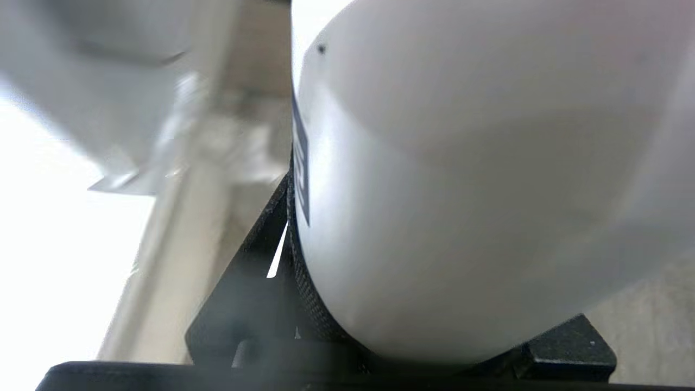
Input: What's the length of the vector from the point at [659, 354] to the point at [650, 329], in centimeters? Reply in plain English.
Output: Close to 4 centimetres.
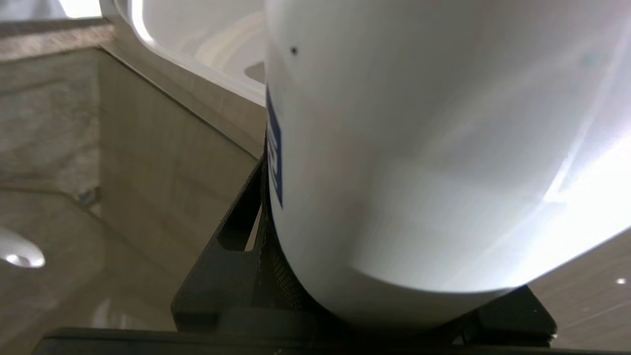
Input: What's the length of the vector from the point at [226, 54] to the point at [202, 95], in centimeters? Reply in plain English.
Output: Close to 46 centimetres.
